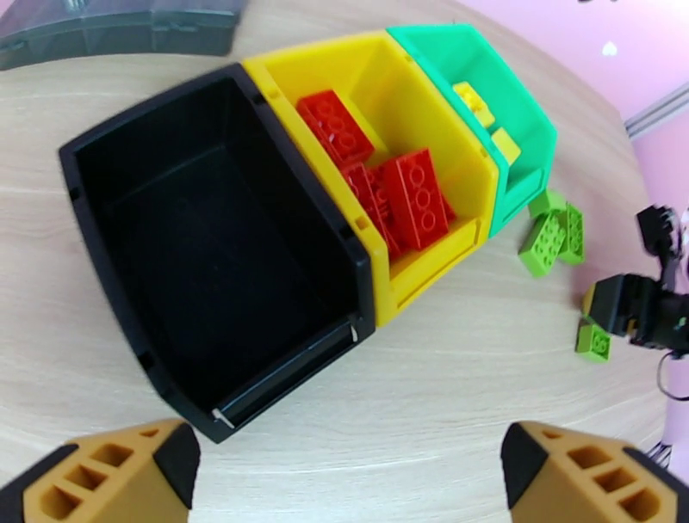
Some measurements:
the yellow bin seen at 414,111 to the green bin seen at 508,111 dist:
0.124m.
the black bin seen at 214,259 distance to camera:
0.228m.
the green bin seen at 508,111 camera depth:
0.303m.
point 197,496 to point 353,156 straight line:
0.262m.
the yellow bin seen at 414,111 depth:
0.250m.
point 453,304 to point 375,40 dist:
0.214m.
